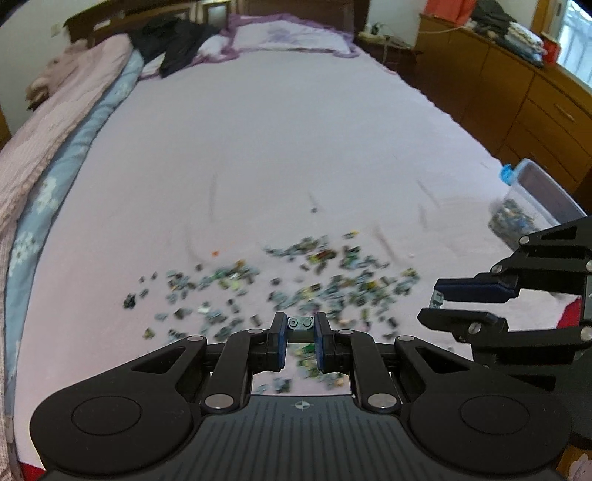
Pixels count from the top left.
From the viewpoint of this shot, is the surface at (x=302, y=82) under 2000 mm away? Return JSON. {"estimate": true}
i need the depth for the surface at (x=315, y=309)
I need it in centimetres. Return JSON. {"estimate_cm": 38.1}
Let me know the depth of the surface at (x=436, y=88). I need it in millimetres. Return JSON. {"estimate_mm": 1678}
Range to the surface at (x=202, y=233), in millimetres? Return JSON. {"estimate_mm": 447}
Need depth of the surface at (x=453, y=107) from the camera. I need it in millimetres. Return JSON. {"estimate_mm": 1579}
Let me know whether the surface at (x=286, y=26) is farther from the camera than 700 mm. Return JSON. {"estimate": true}
